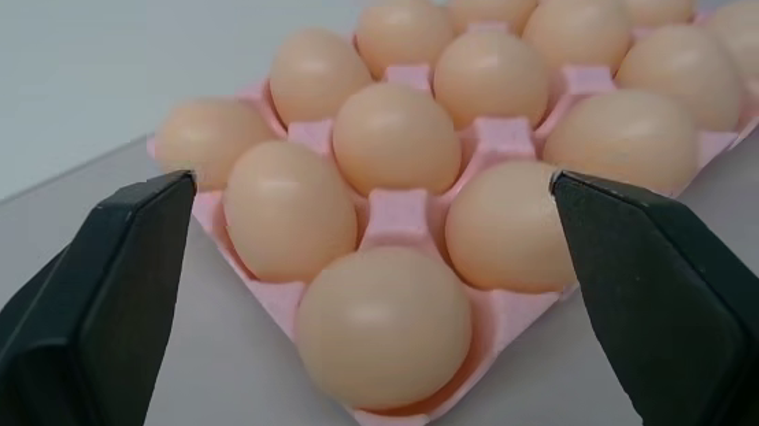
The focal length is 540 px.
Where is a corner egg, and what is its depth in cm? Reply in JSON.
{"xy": [384, 326], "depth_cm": 12.2}
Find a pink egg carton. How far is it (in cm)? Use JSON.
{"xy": [400, 217], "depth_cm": 15.5}
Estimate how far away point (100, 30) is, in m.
0.329
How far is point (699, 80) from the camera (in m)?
0.179
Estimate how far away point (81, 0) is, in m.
0.365
